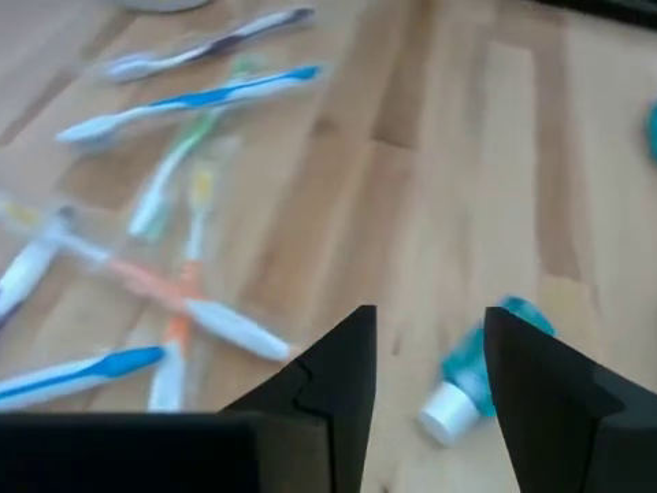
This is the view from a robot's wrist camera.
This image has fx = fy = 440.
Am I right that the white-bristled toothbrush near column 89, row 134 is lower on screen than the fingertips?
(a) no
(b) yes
a
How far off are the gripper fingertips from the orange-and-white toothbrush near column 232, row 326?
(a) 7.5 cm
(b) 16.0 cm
b
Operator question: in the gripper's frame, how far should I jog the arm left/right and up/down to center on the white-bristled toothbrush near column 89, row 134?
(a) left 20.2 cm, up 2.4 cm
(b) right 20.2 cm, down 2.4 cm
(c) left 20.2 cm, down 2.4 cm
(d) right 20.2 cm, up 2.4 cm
a
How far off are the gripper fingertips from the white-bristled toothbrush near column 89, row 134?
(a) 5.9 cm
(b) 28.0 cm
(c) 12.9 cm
b
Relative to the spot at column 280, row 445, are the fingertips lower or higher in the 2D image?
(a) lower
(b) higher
b
